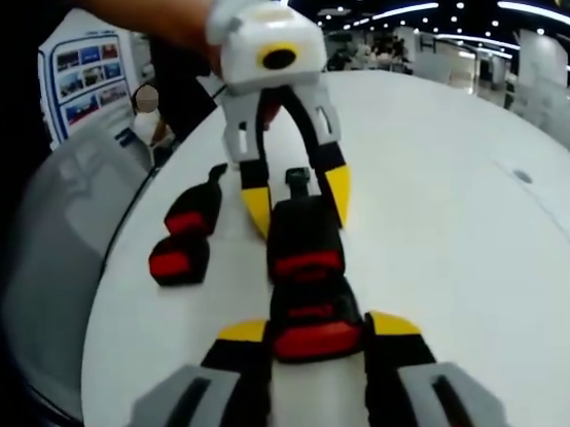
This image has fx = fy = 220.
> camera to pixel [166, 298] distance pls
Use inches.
approximately 6.3 in
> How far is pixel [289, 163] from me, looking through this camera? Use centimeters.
approximately 28.9 cm
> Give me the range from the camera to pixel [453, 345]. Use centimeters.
approximately 8.5 cm
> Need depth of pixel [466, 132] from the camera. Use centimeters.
approximately 30.2 cm
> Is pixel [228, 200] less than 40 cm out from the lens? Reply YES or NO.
YES
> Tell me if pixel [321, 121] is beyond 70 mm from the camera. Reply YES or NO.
YES
